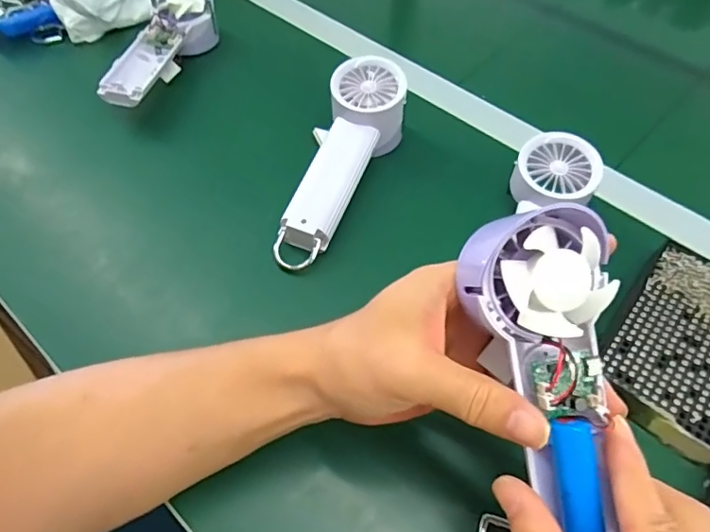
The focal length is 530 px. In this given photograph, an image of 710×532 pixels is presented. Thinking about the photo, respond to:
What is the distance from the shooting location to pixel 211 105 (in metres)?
0.611

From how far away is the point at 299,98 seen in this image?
2.219ft

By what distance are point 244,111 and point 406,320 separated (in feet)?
1.565

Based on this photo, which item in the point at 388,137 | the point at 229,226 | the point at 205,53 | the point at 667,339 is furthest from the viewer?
the point at 229,226

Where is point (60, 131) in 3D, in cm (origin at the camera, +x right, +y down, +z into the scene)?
(-31.5, -14.4, 56.5)

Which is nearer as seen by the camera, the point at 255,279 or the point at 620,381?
the point at 620,381

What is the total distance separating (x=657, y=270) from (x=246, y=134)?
483 millimetres

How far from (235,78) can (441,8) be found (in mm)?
569

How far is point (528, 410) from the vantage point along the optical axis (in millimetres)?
222

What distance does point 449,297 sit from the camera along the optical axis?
0.260 m

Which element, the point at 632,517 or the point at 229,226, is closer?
the point at 632,517

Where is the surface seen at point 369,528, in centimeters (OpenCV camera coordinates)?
(0.8, 15.3, 30.6)

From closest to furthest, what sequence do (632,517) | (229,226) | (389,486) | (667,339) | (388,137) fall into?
(632,517)
(389,486)
(667,339)
(388,137)
(229,226)

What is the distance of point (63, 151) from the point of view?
56.3 cm

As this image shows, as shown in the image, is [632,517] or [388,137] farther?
[388,137]

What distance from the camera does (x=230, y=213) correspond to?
2.259ft

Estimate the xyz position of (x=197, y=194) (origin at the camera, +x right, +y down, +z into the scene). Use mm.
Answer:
(-195, -89, 650)

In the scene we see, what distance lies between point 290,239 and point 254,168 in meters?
0.299

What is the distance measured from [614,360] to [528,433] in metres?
0.164

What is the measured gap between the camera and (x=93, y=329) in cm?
63.6

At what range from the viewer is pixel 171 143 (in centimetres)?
59.8

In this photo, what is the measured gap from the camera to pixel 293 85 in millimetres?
662

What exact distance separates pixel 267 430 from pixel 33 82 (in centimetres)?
50.7
